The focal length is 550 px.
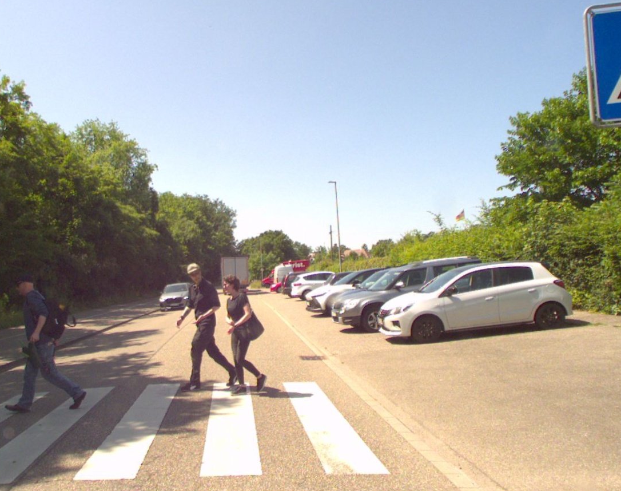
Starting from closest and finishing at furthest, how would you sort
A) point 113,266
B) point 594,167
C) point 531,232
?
point 531,232 → point 594,167 → point 113,266

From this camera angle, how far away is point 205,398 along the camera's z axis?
7.27 meters

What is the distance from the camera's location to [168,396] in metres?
7.03

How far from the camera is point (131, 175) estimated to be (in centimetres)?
6043

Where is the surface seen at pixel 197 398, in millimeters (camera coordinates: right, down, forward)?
(-1562, 2032, 7203)

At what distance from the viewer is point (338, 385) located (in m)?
8.09

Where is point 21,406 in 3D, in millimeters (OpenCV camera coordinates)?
(-3714, 2022, 6469)

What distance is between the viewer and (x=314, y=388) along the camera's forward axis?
778 cm

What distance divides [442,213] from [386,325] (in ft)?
51.6

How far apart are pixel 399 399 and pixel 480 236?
1518 centimetres

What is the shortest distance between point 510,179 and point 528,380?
24.4 meters

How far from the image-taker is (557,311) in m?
12.2

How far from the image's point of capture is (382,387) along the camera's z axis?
7883 millimetres

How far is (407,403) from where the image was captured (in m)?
6.84

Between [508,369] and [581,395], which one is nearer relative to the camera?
[581,395]

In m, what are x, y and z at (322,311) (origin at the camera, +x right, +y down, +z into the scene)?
(0.27, 2.40, 20.19)

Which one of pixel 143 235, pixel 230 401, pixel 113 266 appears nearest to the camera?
pixel 230 401

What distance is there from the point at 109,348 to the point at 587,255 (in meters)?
11.9

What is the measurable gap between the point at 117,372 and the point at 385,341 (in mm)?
5899

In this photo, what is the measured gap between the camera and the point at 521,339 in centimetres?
1085

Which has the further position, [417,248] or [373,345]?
[417,248]

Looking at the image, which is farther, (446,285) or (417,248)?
(417,248)

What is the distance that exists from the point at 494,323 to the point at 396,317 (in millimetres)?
1938
